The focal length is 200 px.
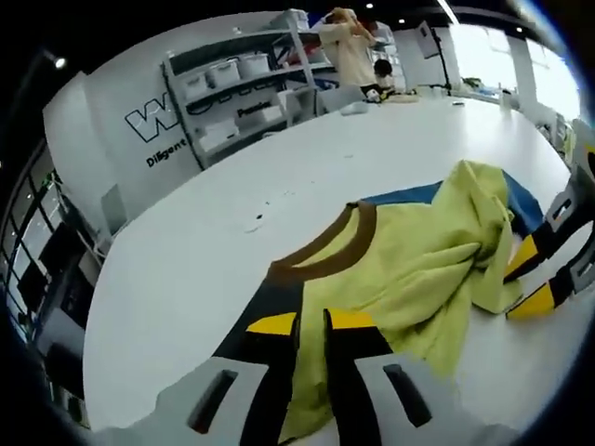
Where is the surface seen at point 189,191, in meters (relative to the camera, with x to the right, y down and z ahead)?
(-0.366, -0.101, 0.561)

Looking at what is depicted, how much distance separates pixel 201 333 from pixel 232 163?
1.974ft

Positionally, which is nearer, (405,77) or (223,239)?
(223,239)

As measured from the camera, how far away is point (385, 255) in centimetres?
15.4

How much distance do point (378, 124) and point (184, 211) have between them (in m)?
0.64

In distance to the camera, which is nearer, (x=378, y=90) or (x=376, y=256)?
(x=376, y=256)

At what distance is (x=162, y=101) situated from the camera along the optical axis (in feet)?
4.98

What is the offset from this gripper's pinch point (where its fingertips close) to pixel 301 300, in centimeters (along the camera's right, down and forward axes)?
(0.2, 1.4, 3.2)

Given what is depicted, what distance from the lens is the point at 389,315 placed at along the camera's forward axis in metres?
0.11

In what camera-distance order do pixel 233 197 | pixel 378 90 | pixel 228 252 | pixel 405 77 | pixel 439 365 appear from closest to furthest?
pixel 439 365
pixel 228 252
pixel 233 197
pixel 378 90
pixel 405 77

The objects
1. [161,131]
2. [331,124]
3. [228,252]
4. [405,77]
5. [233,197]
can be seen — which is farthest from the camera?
[405,77]

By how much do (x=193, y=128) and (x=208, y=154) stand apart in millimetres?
296

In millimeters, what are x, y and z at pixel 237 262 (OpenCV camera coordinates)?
(-78, 48, 228)

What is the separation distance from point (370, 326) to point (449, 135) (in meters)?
0.54

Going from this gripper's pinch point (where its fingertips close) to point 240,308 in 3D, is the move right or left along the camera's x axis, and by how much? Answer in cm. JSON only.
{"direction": "left", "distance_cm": 5.7}

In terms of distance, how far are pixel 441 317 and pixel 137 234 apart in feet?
2.28

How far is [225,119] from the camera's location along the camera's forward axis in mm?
2061

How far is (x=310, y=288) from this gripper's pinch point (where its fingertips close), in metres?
0.04

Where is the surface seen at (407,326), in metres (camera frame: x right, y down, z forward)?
(0.069, 0.068, 0.103)

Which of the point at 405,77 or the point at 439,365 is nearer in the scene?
the point at 439,365

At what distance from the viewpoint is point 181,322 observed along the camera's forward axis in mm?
171

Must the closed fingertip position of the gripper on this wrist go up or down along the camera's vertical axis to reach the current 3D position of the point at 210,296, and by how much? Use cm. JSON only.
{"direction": "down", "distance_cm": 3.3}

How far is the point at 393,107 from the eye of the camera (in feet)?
2.61

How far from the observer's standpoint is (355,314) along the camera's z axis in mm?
90

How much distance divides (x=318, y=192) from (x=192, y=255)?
0.719 feet

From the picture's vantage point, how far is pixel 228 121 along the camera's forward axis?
72.63 inches

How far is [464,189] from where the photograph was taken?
0.13 metres
